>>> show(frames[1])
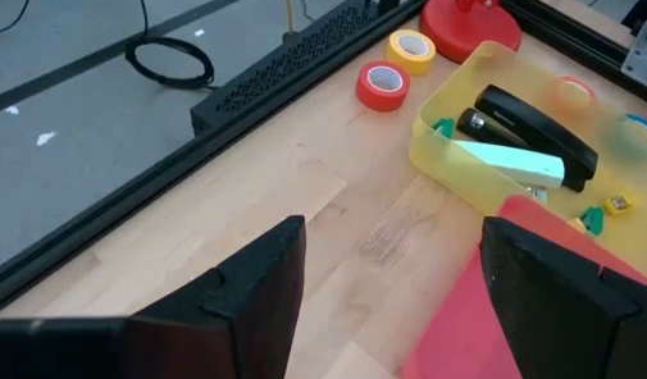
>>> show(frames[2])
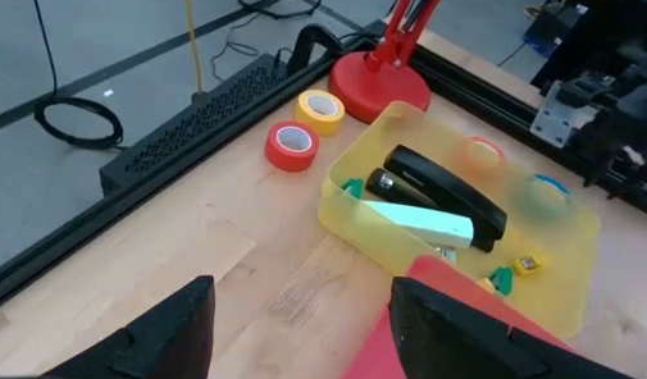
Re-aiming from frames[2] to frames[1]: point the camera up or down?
down
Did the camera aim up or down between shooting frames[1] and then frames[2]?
up
